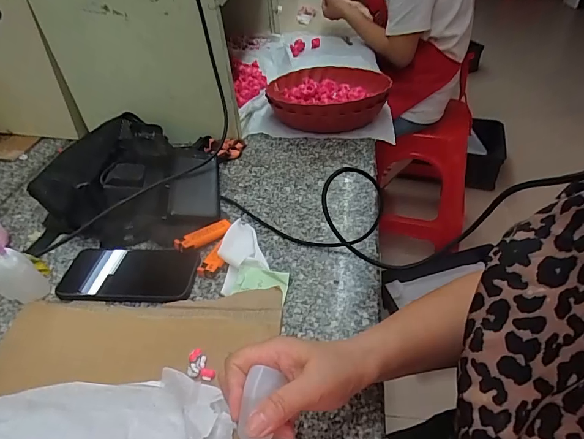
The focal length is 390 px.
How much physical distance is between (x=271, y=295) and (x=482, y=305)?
0.810 ft

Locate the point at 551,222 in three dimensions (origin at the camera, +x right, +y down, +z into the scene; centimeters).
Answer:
(19.2, 0.2, 28.4)

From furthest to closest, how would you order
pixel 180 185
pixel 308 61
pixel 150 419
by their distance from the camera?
pixel 308 61
pixel 180 185
pixel 150 419

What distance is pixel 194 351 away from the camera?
0.406 metres

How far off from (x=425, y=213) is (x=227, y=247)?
56.83 inches

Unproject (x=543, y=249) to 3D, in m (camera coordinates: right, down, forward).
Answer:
(0.180, 0.022, 0.275)

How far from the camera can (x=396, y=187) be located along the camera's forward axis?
1747 mm

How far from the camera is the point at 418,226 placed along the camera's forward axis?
4.647 ft

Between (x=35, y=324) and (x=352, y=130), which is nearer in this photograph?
(x=35, y=324)

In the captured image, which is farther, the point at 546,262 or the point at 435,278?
the point at 435,278

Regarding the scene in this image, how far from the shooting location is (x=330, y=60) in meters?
1.099

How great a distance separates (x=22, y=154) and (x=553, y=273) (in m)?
0.867

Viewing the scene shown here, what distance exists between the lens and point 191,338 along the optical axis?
1.413ft

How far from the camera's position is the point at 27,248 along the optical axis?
56.9 cm

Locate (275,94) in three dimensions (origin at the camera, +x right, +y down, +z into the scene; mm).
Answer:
(-35, -267, 831)

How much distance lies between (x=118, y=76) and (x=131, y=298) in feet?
1.511

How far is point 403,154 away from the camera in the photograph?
4.207ft

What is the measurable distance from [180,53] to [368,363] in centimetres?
61.8

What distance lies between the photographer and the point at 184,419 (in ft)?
1.145

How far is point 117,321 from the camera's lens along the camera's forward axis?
0.453 meters

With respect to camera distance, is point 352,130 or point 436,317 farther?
point 352,130

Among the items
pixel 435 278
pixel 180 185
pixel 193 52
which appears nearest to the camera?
pixel 180 185

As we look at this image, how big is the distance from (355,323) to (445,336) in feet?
0.337
